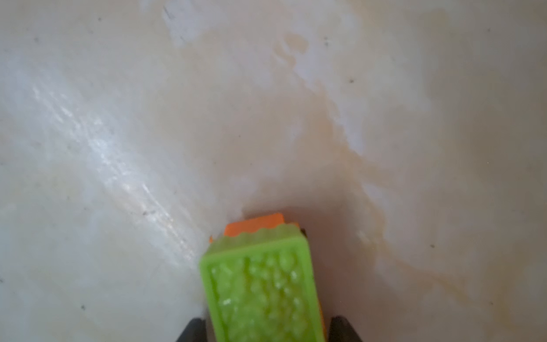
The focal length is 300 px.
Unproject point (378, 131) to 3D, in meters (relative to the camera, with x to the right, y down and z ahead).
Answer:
(0.031, -0.011, 0.089)

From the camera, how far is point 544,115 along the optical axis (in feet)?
0.288

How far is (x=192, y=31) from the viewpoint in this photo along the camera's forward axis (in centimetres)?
8.4

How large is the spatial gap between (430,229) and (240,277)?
2.43 inches

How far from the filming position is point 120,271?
0.097 m

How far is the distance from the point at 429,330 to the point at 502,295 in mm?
25

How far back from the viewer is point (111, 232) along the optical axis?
3.73 inches

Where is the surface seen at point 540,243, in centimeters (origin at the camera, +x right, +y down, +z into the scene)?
(8.4, 2.1, 9.5)

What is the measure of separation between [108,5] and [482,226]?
12.8 centimetres

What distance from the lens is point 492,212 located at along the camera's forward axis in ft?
0.305

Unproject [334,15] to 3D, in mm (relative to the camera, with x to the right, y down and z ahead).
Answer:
(17, -41, 83)

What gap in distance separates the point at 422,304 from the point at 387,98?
2.53 inches

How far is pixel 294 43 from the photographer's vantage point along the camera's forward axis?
0.277 ft

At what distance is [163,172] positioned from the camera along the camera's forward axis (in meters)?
0.091

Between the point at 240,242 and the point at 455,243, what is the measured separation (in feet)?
0.226

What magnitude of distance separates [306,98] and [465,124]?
4.8 centimetres

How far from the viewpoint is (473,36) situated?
0.084 metres

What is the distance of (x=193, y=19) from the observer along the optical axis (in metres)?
0.083
